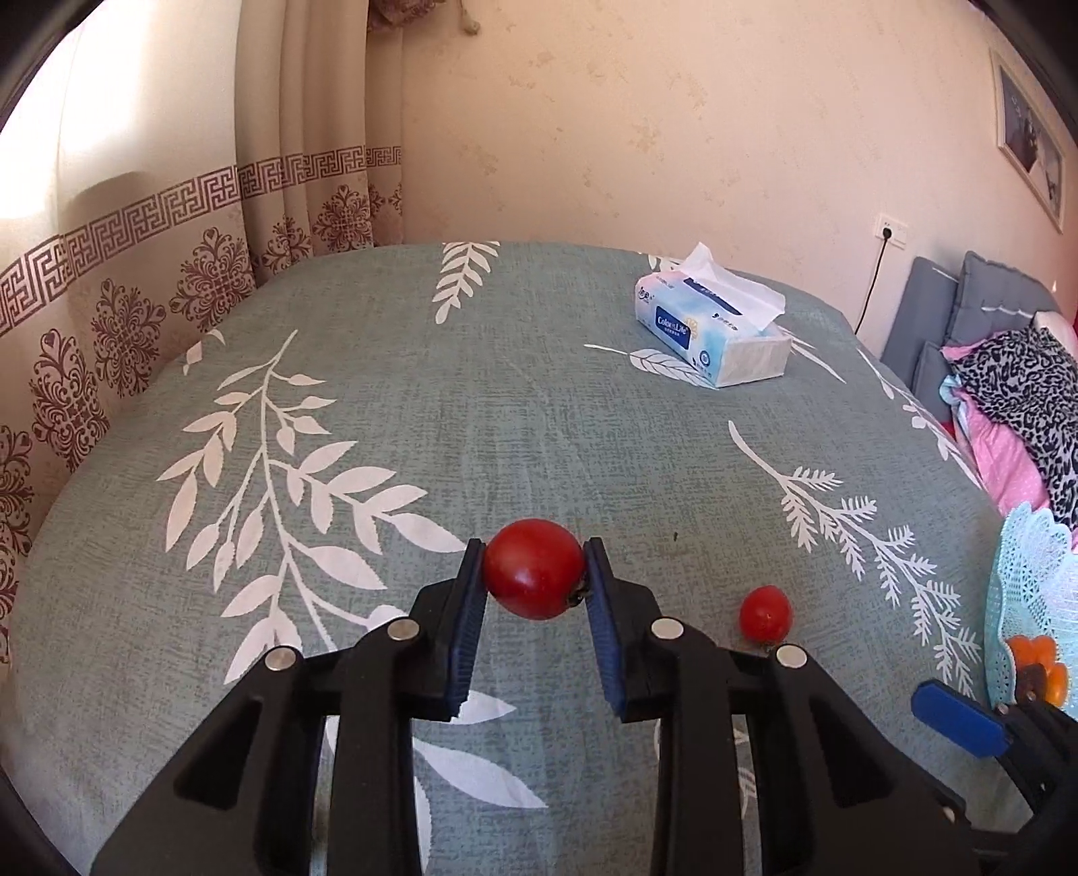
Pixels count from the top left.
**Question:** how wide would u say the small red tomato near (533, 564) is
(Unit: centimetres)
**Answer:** 2.7 cm

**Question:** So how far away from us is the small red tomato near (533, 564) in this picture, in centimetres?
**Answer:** 10.5 cm

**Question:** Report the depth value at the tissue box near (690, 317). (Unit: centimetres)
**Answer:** 29.9 cm

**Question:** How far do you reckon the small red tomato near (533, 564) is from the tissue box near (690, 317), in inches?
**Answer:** 10.4 in

